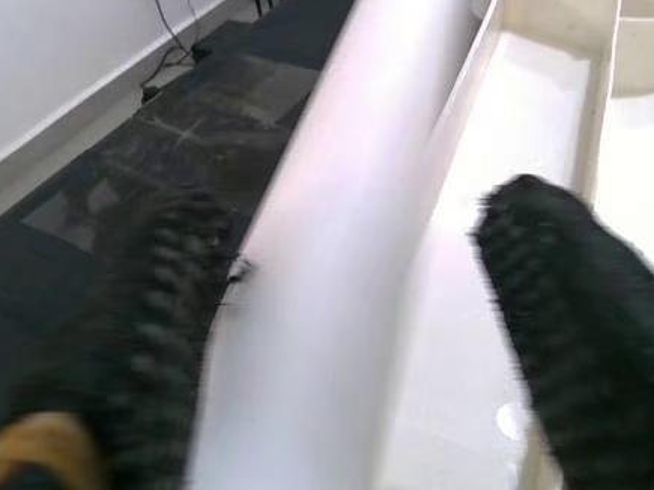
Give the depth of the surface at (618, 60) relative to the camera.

23.2 cm.

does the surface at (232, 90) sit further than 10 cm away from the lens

Yes.

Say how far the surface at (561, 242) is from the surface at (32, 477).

6.7 cm.

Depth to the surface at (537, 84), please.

23.4 cm.

